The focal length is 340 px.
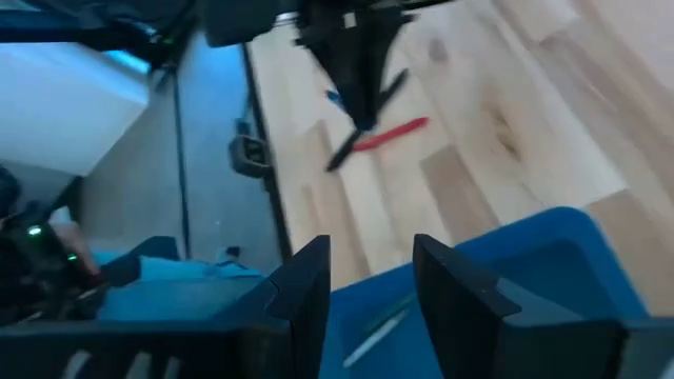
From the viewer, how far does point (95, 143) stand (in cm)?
301.5

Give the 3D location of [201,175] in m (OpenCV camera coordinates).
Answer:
(-0.881, -0.098, 2.132)

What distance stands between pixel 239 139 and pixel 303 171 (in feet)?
0.309

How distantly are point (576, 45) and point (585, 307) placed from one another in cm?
20.8

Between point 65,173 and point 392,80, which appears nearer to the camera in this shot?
point 392,80

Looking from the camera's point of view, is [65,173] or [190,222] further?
[65,173]

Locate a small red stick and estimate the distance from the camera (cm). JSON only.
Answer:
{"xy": [389, 133], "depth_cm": 36.5}

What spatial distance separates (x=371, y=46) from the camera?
0.237 metres

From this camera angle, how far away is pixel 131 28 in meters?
0.709

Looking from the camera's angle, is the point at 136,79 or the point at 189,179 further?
the point at 136,79

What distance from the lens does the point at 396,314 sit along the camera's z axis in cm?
31.7

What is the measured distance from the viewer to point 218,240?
1.875m

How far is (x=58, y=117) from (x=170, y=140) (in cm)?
102.5

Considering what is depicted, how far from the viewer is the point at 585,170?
25.8cm

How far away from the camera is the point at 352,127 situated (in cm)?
40.1

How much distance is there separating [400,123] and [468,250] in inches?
6.52

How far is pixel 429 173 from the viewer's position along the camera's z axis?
332 mm

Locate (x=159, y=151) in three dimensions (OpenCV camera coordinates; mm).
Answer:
(-1377, -300, 2557)
